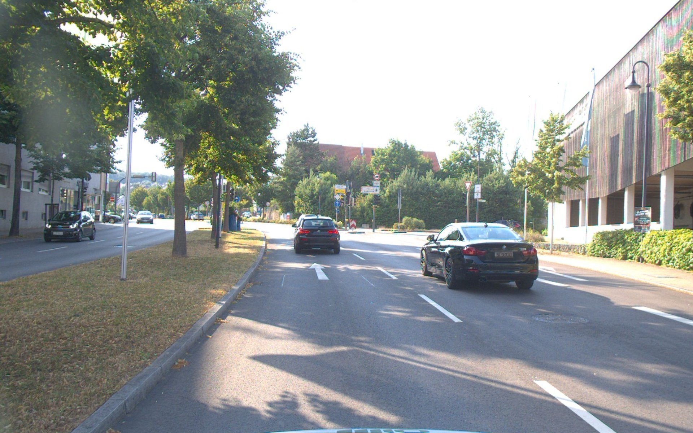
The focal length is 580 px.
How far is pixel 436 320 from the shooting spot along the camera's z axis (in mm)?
8707

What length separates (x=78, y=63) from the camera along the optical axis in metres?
7.05

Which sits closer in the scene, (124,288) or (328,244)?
(124,288)

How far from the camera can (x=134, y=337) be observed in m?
6.54

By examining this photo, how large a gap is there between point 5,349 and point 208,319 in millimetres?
2632

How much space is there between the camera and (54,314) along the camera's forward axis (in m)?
7.73

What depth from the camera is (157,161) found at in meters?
29.6

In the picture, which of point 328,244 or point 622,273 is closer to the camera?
point 622,273

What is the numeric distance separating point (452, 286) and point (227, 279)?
16.0 feet

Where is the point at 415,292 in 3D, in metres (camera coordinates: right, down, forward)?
(1.29, 1.54, 11.89)

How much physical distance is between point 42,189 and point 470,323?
4065 cm

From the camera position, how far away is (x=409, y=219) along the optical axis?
60795mm

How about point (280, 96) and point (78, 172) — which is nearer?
point (280, 96)

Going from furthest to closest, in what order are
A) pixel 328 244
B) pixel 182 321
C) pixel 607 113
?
pixel 607 113 > pixel 328 244 > pixel 182 321

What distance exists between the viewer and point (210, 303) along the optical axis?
9.23 metres

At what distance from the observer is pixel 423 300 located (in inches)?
421

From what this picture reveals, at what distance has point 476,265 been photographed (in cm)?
1141

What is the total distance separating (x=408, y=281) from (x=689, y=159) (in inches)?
561

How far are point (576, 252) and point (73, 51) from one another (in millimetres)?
22667

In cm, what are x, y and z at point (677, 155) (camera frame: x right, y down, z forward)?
(1138, -193, 2038)

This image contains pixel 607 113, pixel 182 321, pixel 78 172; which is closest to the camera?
pixel 182 321

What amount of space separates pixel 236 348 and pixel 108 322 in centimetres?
192

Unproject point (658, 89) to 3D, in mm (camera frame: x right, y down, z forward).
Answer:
(6467, -2493, 12323)
